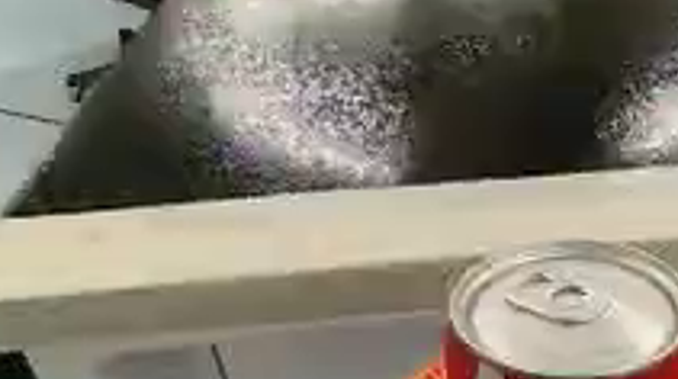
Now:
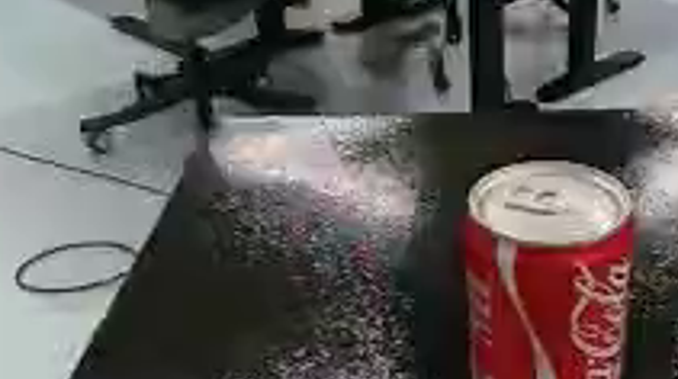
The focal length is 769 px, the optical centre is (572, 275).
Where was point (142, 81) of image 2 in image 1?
[127, 38]
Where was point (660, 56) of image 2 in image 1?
out of view
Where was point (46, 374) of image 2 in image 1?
hidden
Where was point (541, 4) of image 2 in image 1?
out of view
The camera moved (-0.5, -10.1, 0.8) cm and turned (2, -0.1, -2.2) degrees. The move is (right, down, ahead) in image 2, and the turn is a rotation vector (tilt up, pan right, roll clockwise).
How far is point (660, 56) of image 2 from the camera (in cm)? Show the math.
Same point in image 1: out of view, so can't triangulate
Estimated depth ≈ 312.7 cm
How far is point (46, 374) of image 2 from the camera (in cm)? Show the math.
Same point in image 1: hidden, so can't triangulate
Estimated depth ≈ 143.2 cm
